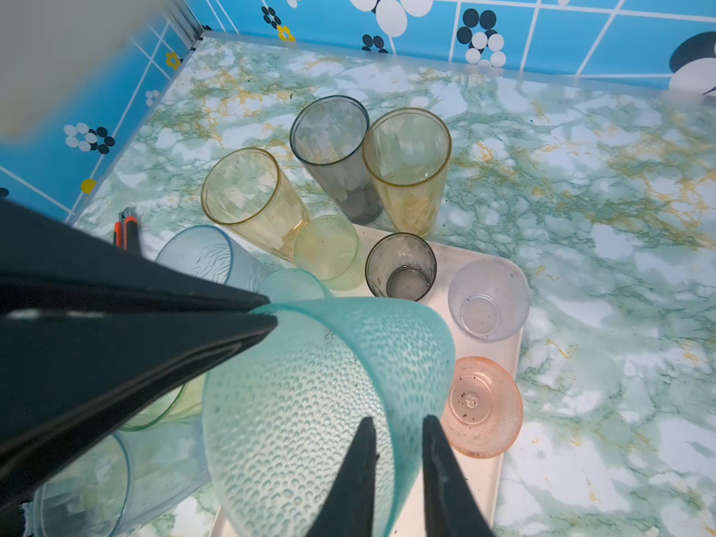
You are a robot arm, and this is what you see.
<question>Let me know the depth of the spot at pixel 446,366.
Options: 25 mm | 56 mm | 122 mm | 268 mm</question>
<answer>122 mm</answer>
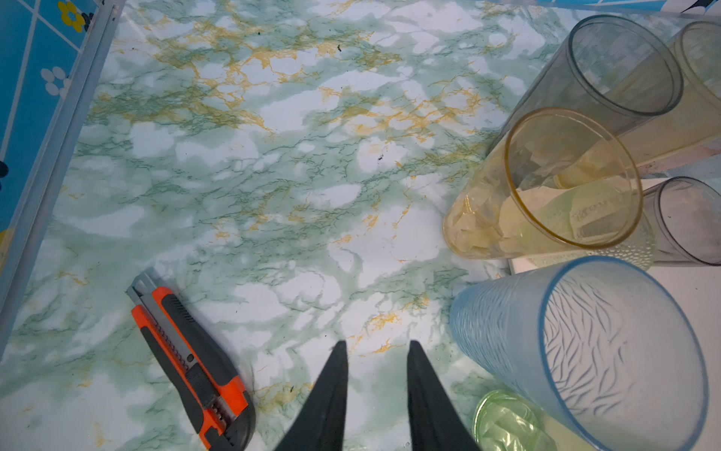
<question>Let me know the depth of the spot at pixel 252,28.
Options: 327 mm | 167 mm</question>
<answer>327 mm</answer>
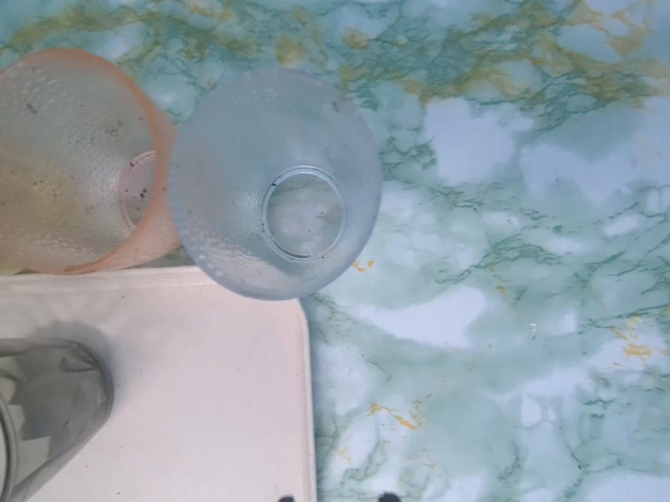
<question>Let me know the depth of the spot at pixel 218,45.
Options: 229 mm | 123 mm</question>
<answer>229 mm</answer>
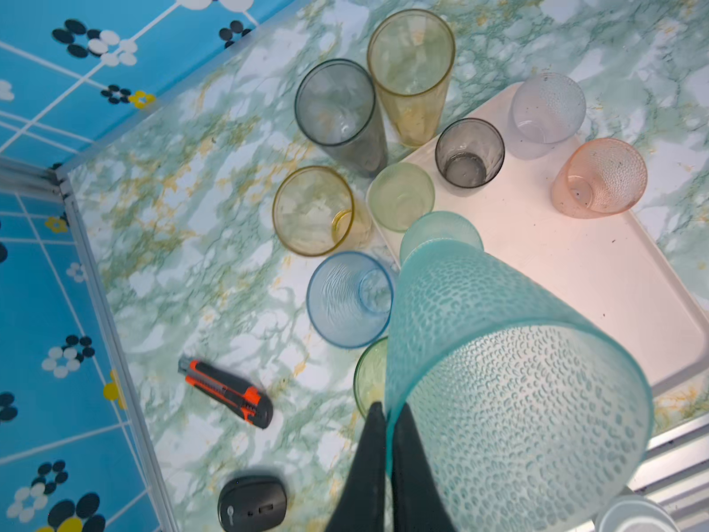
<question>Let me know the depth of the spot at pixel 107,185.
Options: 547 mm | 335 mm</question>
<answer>547 mm</answer>
